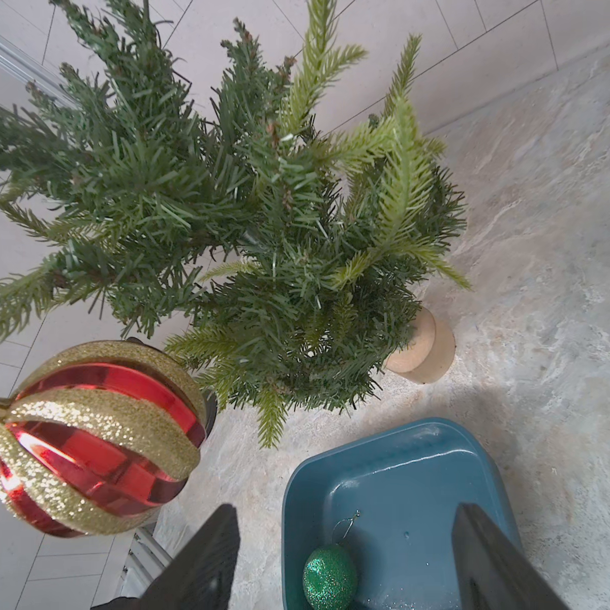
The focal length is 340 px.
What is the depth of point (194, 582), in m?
0.066
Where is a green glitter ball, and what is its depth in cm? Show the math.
Position in the image: (330, 581)
Endpoints: (302, 577), (357, 577)
Size in the image = 357 − 302 = 55 px
Actual size ≈ 5.8 cm
Depth = focal length × actual size ÷ size in the image = 340 × 5.8 ÷ 55 = 35.9 cm
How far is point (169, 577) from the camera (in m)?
0.067
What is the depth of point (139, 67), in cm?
17.2
